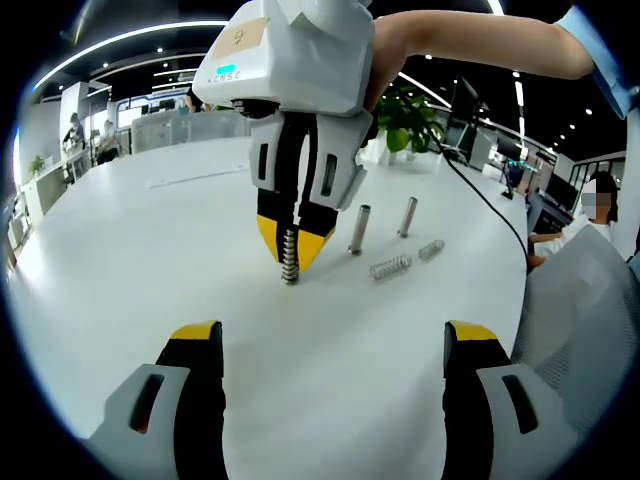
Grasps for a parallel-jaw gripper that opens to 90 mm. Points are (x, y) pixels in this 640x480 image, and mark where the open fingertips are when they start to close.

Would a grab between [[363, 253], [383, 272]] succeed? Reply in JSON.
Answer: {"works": false, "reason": "finger_hits_object"}

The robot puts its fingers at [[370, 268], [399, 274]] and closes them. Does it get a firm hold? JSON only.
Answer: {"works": false, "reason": "slips"}

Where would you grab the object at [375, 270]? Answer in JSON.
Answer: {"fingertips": [[381, 259], [401, 278]]}

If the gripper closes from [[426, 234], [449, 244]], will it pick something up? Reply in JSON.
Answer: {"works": false, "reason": "misses"}

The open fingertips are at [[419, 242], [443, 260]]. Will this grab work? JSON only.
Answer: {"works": true}

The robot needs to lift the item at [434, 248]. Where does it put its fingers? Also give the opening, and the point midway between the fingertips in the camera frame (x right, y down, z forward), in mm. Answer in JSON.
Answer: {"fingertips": [[422, 244], [440, 257]], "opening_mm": 33, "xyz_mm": [140, 23, 264]}

